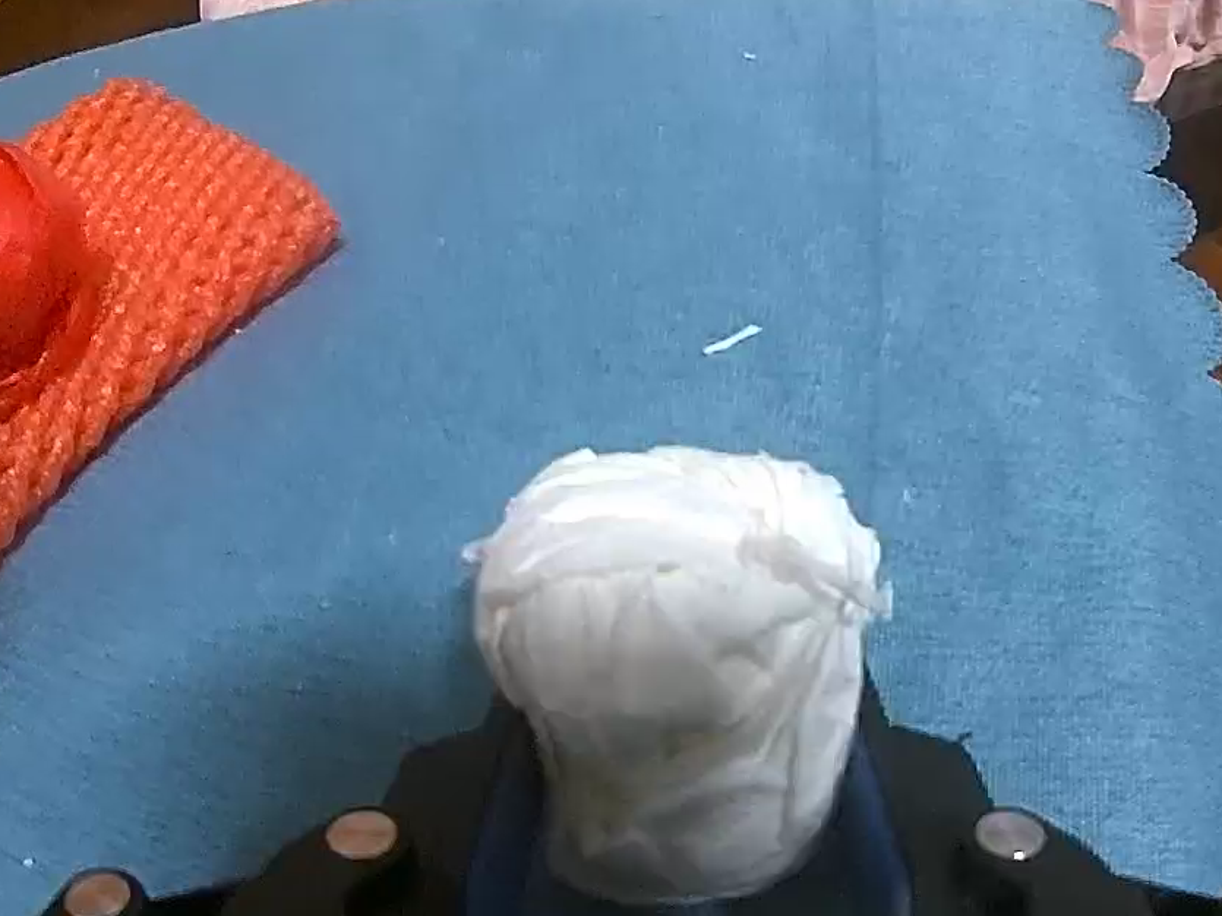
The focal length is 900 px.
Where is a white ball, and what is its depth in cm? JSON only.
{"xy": [676, 605], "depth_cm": 9.2}
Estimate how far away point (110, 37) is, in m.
1.78
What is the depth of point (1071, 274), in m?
0.18
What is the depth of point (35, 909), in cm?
10.4
